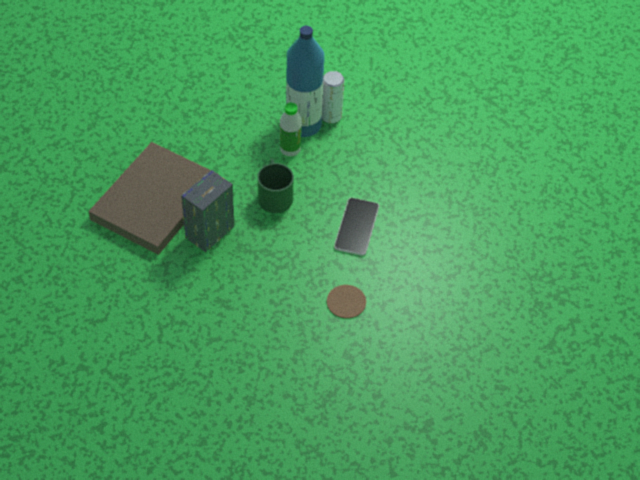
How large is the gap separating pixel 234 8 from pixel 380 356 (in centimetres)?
112.9

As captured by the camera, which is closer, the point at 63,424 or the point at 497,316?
the point at 63,424

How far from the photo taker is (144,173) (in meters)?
2.81

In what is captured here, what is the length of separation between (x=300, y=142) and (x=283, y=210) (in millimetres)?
193

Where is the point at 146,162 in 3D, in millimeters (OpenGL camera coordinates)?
(-407, 182, -2827)

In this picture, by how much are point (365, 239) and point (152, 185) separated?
20.01 inches

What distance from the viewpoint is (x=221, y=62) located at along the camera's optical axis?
3079 mm

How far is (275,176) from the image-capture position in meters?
2.81

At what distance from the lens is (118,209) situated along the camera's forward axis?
107.90 inches

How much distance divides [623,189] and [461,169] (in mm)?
386

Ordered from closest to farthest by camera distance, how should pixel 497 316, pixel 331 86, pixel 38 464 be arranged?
pixel 38 464, pixel 497 316, pixel 331 86

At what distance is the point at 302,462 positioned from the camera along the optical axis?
2.41 m

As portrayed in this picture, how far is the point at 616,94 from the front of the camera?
10.023 ft

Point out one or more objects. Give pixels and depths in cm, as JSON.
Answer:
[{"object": "bottle", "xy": [290, 130], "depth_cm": 282.3}, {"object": "mug", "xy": [275, 187], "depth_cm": 283.2}]

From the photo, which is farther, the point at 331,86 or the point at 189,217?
the point at 331,86

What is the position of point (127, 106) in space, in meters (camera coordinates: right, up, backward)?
(-0.476, 0.330, -2.977)

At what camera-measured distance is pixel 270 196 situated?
274.3 centimetres

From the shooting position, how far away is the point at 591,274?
8.903ft
